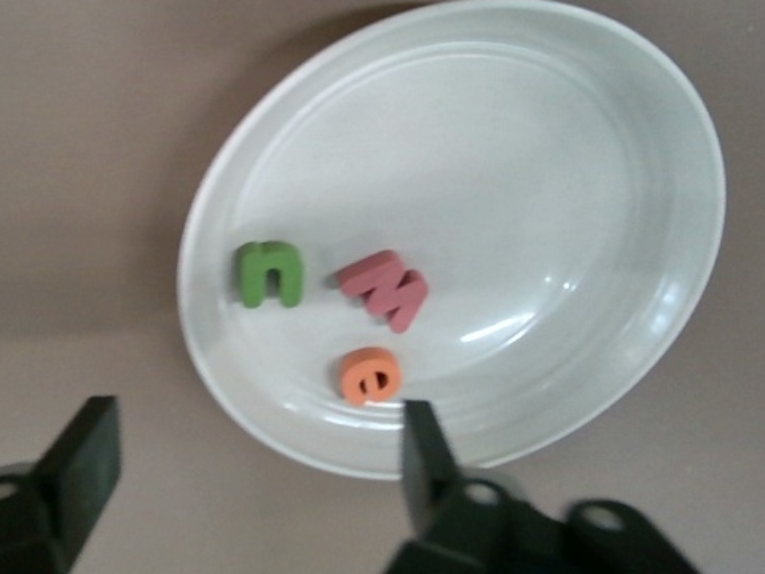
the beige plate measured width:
194 millimetres
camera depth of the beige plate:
214 millimetres
